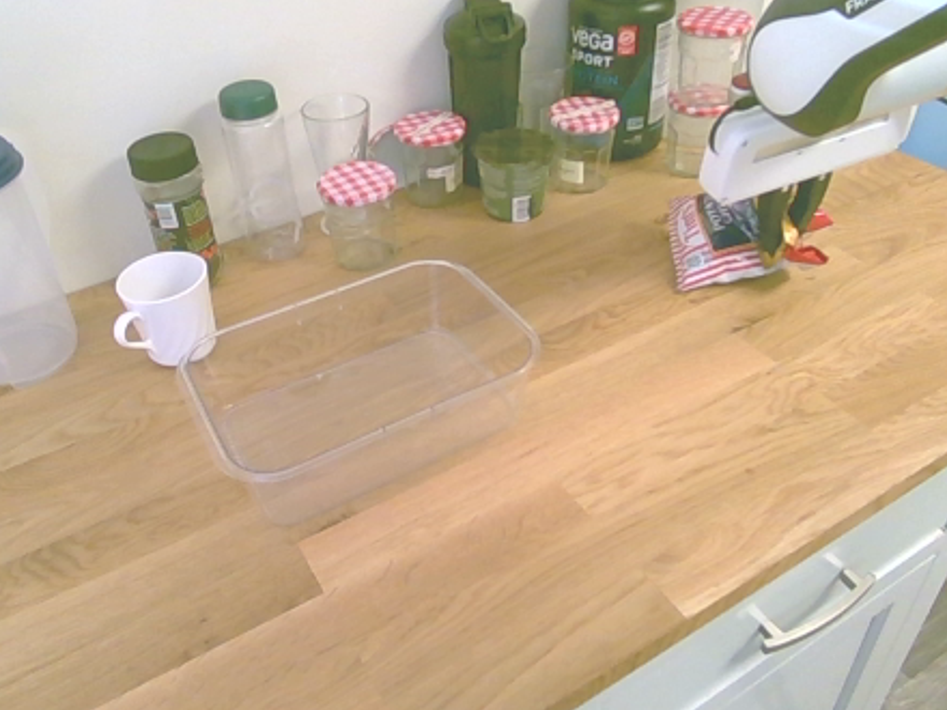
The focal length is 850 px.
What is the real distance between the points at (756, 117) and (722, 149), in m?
0.037
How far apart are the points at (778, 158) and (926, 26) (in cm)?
26.6
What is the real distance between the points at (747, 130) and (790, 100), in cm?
14.0
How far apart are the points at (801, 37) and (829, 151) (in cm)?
23.7
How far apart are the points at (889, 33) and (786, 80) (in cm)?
7.7
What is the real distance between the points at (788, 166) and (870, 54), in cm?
24.6
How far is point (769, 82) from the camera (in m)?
0.572
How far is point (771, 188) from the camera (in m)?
0.752
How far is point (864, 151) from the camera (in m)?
0.760
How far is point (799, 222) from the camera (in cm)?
82.4
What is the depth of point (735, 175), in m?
0.725
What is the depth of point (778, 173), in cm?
74.1
